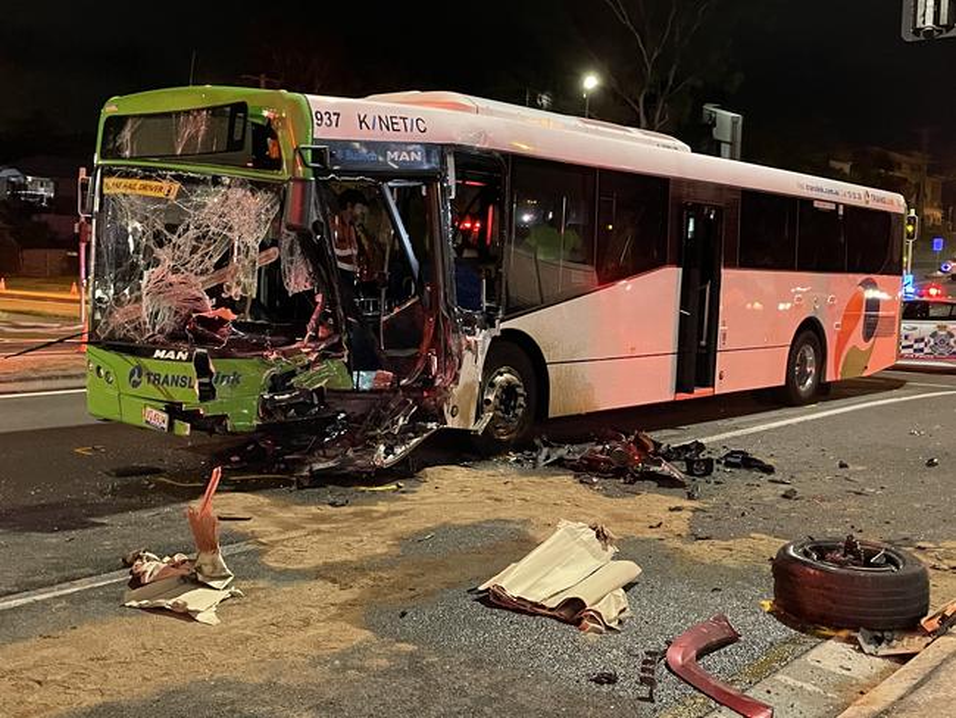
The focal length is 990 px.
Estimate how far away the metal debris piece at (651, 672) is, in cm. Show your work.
Endpoints: (655, 648), (643, 700)
Physical size ≈ 24.5 cm
Apparent size = √((655 - 643)² + (700 - 648)²) = 53 px
Depth = focal length · physical size / apparent size = 990 · 24.5 / 53 = 457.6 cm
